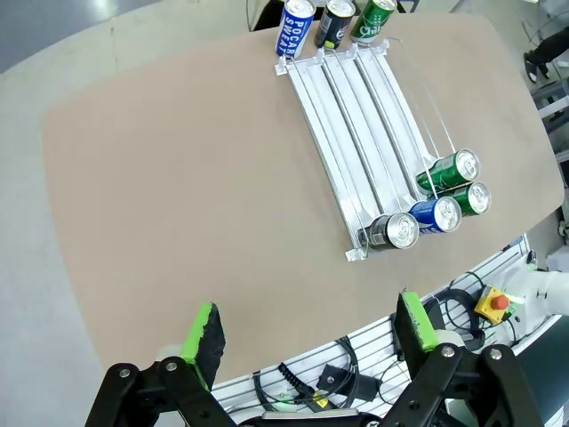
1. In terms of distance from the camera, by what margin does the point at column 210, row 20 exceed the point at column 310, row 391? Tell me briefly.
The point at column 210, row 20 is farther by 83.6 cm.
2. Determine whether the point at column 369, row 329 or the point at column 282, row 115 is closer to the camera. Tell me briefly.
Looks like the point at column 282, row 115.
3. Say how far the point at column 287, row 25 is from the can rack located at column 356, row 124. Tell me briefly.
About 22.1 cm, straight-line.
